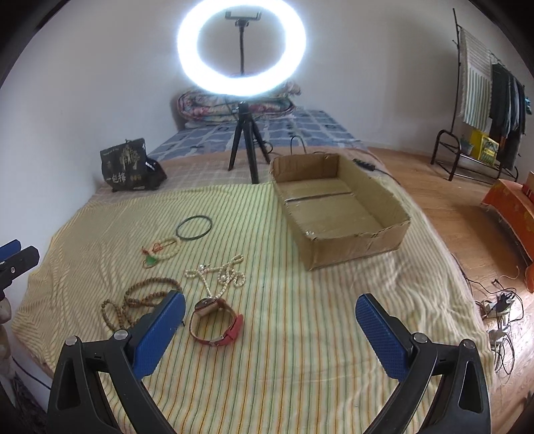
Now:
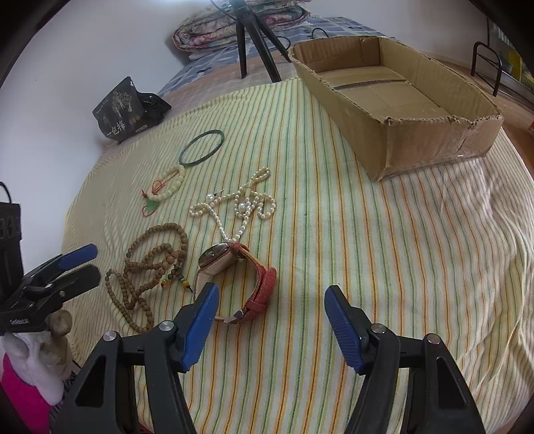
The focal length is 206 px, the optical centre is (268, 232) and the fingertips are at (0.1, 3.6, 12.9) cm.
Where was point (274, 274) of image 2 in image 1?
[242, 318]
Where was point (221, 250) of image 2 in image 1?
[211, 301]
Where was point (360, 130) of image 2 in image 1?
[301, 241]
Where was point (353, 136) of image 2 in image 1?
[298, 241]
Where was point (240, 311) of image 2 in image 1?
[219, 337]
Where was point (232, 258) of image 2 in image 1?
[216, 307]
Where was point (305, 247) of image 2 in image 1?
[261, 305]
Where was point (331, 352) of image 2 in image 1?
[275, 365]
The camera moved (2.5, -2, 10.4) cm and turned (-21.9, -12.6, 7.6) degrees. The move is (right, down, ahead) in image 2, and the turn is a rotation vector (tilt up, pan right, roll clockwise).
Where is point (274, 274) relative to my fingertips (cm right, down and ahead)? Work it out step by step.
Match in image 1: (242, 318)
Lens distortion: too large to triangulate
Depth by eye ≈ 13.8 cm
Right of the camera = (x - centre x) * depth / focal length = (274 - 268) * 13.8 / 206 = 0.4 cm
Down from the camera = (y - centre y) * depth / focal length = (274 - 232) * 13.8 / 206 = 2.8 cm
Offset = (right, down, depth) - fingertips = (0.4, 2.8, 13.8) - (0.1, 3.6, 12.9) = (0.3, -0.8, 0.9) cm
Between the fingers? maybe
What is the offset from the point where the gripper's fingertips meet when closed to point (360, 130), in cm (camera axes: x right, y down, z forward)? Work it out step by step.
Match in image 1: (301, 241)
Lens distortion: too large to triangulate
Depth by eye ≈ 12.1 cm
Right of the camera ≈ 6.4 cm
Down from the camera ≈ -7.1 cm
Offset = (right, down, depth) - fingertips = (6.4, -7.1, 12.1) - (0.1, 3.6, 12.9) = (6.3, -10.7, -0.8) cm
Between the fingers? no
